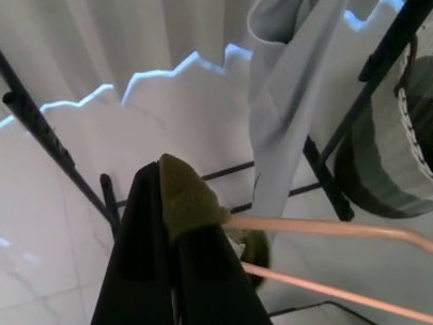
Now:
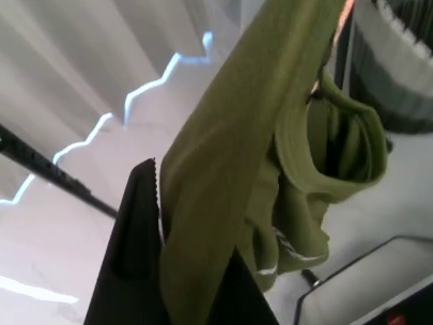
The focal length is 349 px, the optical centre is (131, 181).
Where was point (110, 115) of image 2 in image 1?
[111, 87]
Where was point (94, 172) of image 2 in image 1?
[76, 137]
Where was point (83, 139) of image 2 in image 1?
[77, 100]
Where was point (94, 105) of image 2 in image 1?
[100, 73]
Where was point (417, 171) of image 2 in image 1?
[363, 246]
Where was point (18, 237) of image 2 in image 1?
out of view
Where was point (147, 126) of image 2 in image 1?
[142, 112]
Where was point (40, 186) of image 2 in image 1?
[16, 130]
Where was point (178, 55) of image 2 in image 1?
[196, 54]
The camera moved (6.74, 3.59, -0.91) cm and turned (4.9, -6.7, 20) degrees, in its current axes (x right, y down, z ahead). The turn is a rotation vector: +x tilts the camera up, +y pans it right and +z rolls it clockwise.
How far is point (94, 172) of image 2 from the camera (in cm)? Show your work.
Match in image 1: (76, 137)
Lens distortion: small
Corrected for the turn = (76, 137) rotated by (-4.9, 6.7, -20) degrees = (110, 181)
Parallax in x = 110 - 94 = 16 px
Pixels from centre = 110 - 131 = -21 px
Depth = (focal length × move right - pixels from centre × move ahead) / parallax = (349 × 6.74 - (-21) × (-0.91)) / 16 = (2352.26 - 19.11) / 16 = 2333.15 / 16 = 145.8 cm
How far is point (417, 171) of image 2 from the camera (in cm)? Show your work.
Match in image 1: (363, 246)
Lens distortion: too large to triangulate
Depth ≈ 96.8 cm
